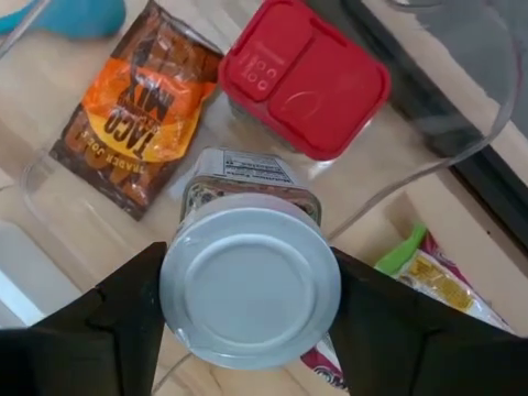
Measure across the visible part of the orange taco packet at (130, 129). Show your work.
Real span ≈ 12.4 cm
Edges: (93, 186), (196, 31)
Span in the image = √((196 - 93)² + (186 - 31)²) = 186 px
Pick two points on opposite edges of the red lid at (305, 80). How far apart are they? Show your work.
Real span ≈ 6.3 cm
Edges: (243, 32), (362, 125)
Span in the image = √((362 - 243)² + (125 - 32)²) = 151 px
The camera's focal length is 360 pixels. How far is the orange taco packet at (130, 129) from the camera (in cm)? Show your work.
Depth = focal length × real span / span in the image = 360 × 12.4 / 186 = 24.0 cm
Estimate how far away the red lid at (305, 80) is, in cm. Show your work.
Depth = focal length × real span / span in the image = 360 × 6.3 / 151 = 15.0 cm
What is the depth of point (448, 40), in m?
0.21
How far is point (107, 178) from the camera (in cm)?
24.9
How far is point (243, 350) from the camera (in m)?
0.09
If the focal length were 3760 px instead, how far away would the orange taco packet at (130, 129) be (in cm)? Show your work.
Depth = focal length × real span / span in the image = 3760 × 12.4 / 186 = 250.7 cm
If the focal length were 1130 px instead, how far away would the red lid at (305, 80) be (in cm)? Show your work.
Depth = focal length × real span / span in the image = 1130 × 6.3 / 151 = 47.1 cm
